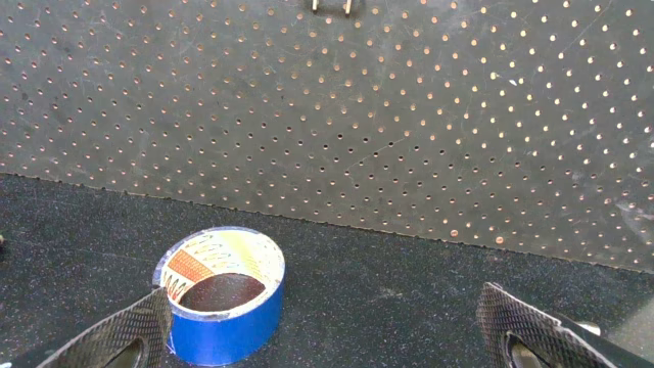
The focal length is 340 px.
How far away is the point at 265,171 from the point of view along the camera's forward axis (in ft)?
1.170

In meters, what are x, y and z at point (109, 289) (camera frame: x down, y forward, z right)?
(0.083, 0.270, -0.175)

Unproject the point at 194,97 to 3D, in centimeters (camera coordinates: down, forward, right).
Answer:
(-8.8, 32.9, -12.9)

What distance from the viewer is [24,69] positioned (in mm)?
332

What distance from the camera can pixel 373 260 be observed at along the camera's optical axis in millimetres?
337

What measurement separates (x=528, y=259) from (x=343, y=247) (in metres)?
0.206

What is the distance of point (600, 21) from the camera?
10.56 inches

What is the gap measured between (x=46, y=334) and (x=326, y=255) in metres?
0.225

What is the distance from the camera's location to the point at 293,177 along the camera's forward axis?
0.356m

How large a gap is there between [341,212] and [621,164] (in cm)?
27.5

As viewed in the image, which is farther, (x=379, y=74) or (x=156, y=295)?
(x=379, y=74)

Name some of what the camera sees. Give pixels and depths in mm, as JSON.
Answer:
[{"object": "tape roll", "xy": [220, 294], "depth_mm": 279}]

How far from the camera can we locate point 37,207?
347mm

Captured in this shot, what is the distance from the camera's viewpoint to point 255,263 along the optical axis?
28.6 centimetres

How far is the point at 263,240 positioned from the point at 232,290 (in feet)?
0.184

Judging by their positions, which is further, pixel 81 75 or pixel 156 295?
pixel 81 75

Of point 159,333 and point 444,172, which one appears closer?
point 159,333

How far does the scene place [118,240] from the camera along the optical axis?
0.319 metres
